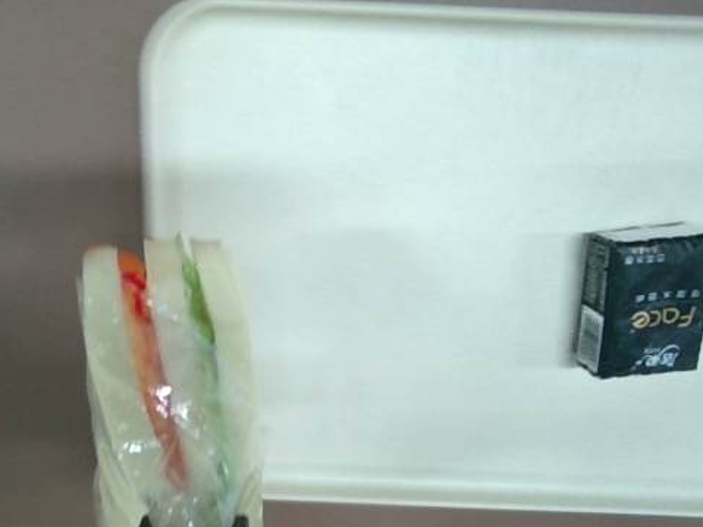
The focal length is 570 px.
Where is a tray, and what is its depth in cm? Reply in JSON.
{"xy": [411, 137], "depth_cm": 28.7}
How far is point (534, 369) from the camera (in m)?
0.327
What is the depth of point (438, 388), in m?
0.332
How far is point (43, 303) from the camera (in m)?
0.318
